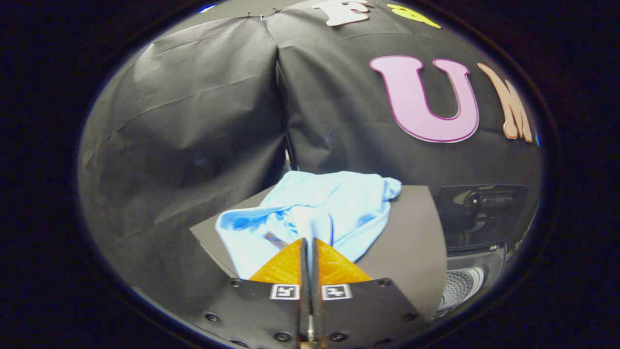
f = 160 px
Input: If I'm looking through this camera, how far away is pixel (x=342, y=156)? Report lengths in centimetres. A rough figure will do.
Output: 45
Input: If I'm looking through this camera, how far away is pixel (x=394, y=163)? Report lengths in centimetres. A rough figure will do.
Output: 39
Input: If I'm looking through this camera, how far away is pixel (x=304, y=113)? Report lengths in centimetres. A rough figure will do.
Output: 44
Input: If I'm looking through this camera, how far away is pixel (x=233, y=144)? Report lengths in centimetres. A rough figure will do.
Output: 37
